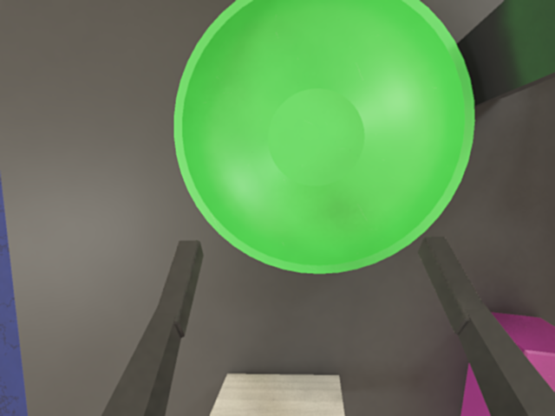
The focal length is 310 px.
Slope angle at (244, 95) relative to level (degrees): 29 deg
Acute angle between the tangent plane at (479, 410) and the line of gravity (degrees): 0 deg
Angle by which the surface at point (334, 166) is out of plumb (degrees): 90 deg
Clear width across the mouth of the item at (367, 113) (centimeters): 11 cm
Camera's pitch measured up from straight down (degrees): 9 deg
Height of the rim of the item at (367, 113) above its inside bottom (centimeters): 3 cm
